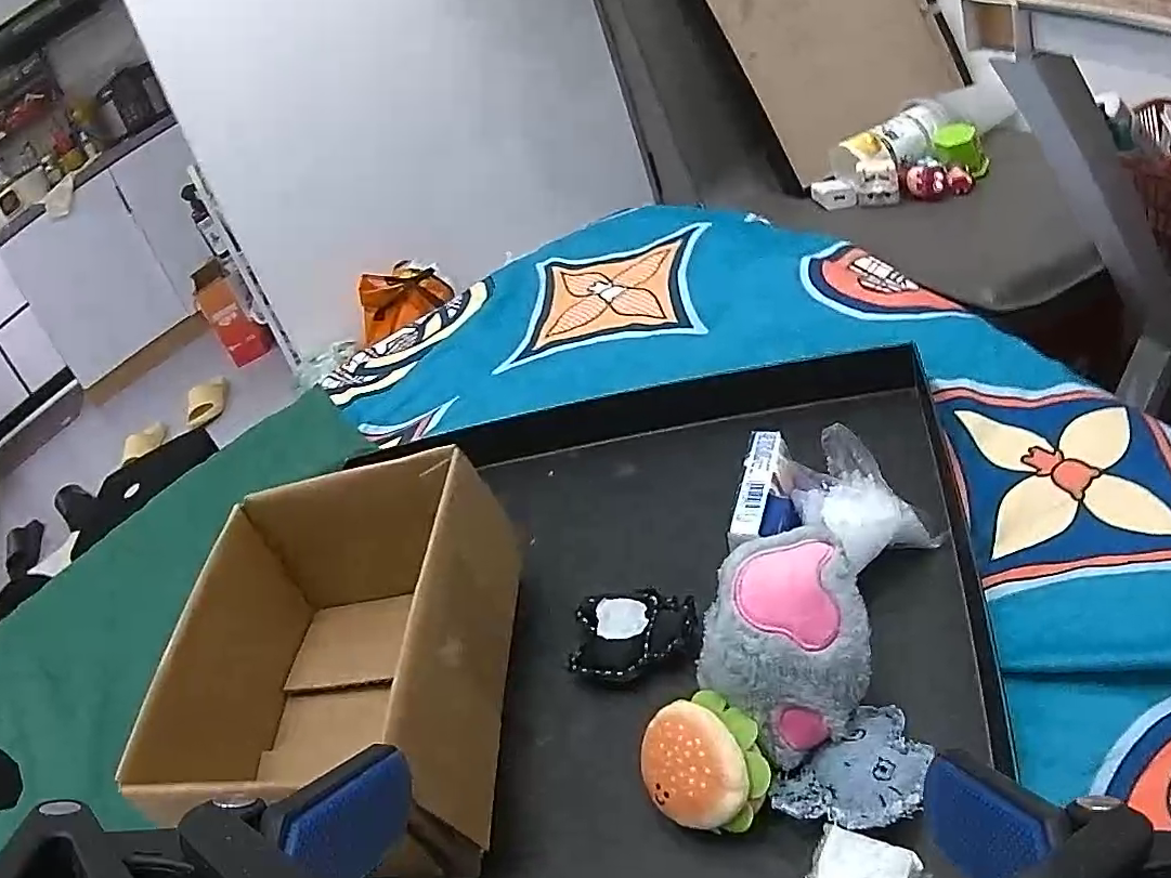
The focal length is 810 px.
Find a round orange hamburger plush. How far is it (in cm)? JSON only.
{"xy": [705, 774], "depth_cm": 31.2}
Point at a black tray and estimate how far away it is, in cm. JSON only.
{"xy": [615, 492], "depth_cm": 50.0}
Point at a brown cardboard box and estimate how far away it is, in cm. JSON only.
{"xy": [350, 608], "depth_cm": 47.5}
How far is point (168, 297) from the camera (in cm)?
232.1
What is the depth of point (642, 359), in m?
0.610
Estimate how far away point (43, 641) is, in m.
0.607
